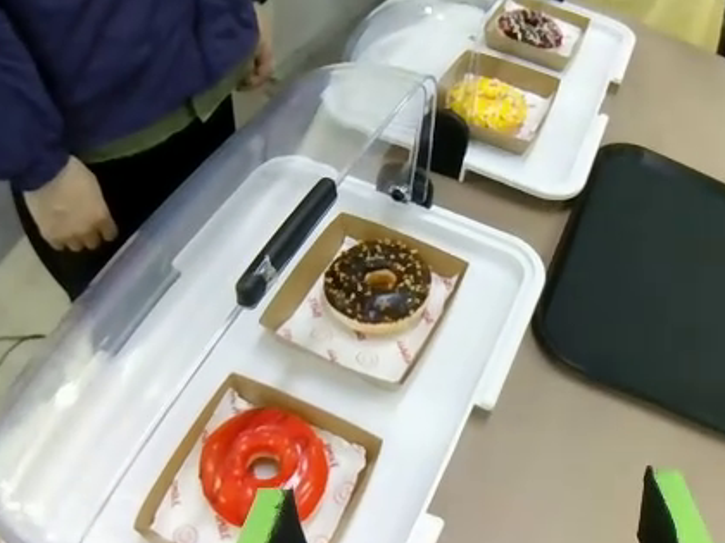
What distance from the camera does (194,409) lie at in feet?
1.57

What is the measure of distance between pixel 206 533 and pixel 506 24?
72.2 centimetres

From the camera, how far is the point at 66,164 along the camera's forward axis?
1.721ft

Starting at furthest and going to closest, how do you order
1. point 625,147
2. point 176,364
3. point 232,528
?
1. point 625,147
2. point 176,364
3. point 232,528

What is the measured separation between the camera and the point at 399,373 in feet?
1.66

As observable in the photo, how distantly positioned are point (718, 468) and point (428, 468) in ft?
0.84

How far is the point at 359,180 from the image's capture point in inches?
24.22

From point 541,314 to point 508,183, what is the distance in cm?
16.3

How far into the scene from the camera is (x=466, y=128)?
62.8 centimetres

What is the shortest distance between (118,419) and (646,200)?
0.58m

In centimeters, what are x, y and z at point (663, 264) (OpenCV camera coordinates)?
(31.1, -1.2, 59.5)

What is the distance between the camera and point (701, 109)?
2.619ft

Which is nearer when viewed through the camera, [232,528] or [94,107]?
[232,528]

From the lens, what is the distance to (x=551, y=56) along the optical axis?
78.2cm

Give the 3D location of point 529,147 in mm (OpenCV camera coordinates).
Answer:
(184, -142, 673)

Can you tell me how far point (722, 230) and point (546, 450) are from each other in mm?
370

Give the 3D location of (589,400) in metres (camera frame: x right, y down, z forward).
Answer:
(0.193, 0.109, 0.498)

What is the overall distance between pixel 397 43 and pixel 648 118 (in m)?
0.36

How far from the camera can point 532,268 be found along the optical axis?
1.831 ft

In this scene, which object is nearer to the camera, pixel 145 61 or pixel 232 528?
pixel 232 528

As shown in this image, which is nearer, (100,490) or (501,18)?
(100,490)

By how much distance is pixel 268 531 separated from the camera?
0.386ft

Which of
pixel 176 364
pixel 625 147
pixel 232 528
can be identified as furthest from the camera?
pixel 625 147
